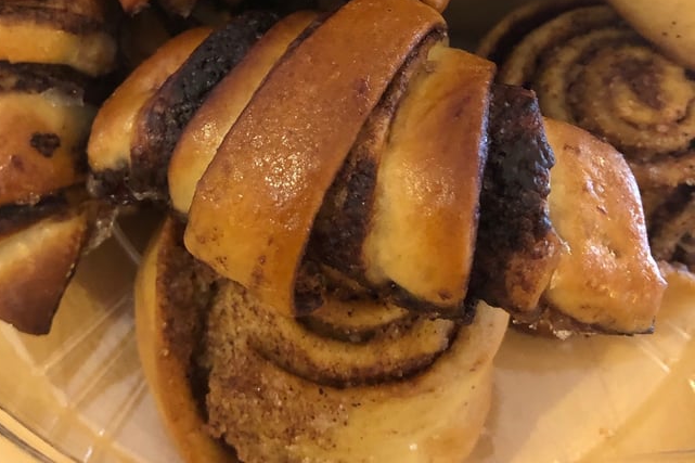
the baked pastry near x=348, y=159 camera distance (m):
0.216
